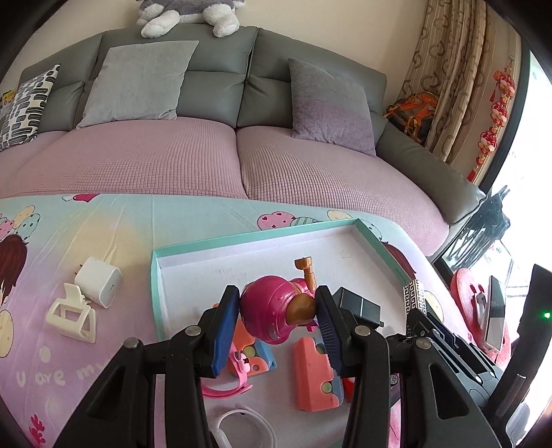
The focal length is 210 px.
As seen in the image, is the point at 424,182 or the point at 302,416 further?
the point at 424,182

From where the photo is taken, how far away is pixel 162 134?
46.2 cm

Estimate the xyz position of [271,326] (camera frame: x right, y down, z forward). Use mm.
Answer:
(-2, 45, 100)

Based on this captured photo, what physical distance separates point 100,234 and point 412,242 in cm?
54.8

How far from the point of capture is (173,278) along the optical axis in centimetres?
20.0

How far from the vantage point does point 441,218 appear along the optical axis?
0.630 meters

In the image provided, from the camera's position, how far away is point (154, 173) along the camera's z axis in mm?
342

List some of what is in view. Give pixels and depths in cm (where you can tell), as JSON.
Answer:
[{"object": "white plug adapter", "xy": [98, 281], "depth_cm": 14.7}, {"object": "shallow green-rimmed tray", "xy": [376, 248], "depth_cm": 29.0}, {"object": "cartoon-print sheet", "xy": [104, 221], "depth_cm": 22.1}, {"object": "white ring", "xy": [248, 427]}, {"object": "white hair clip", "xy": [71, 319]}]

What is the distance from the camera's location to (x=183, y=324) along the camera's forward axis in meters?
0.170

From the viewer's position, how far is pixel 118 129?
44.0cm

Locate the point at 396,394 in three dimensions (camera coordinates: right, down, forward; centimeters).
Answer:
(10.5, 13.5, 12.2)

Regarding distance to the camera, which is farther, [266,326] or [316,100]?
[316,100]

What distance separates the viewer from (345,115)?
702 millimetres

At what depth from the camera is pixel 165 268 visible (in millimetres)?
204

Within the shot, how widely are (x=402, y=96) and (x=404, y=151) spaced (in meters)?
0.736

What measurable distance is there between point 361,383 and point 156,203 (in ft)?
1.038

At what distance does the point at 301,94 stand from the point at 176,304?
2.589 ft

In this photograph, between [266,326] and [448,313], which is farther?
[448,313]
